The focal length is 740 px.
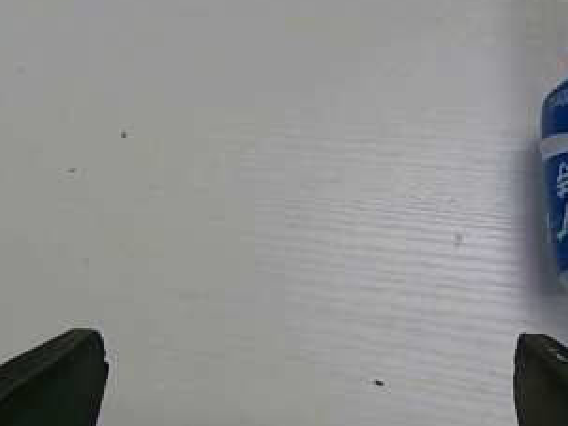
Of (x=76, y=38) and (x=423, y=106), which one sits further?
(x=76, y=38)

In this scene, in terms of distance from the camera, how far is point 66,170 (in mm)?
329

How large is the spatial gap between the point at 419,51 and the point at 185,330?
0.15m

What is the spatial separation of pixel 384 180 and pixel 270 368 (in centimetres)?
8.9

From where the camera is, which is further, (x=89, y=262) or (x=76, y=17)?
(x=76, y=17)

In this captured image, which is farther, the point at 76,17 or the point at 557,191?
the point at 76,17

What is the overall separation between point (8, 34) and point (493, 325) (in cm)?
25.4

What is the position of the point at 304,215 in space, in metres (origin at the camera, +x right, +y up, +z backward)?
(0.009, -0.002, -0.306)

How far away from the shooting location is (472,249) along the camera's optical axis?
0.29 meters

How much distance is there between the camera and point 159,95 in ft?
1.09

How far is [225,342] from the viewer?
29.5 cm

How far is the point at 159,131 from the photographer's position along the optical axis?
0.33 meters

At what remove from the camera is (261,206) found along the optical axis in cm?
31.0

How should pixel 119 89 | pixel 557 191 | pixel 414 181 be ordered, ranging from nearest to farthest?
pixel 557 191 < pixel 414 181 < pixel 119 89

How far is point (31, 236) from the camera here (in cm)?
32.3

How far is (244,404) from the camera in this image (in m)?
0.29

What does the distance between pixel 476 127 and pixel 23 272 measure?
0.654 feet

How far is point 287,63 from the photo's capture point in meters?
0.33

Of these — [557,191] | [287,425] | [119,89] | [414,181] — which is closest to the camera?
[557,191]

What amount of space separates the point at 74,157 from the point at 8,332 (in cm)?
8.0

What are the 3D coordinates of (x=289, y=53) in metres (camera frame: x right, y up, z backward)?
(0.003, 0.069, -0.330)

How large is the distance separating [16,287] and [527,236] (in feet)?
0.69

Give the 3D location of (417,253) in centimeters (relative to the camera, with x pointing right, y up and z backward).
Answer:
(5.4, -1.6, -29.3)
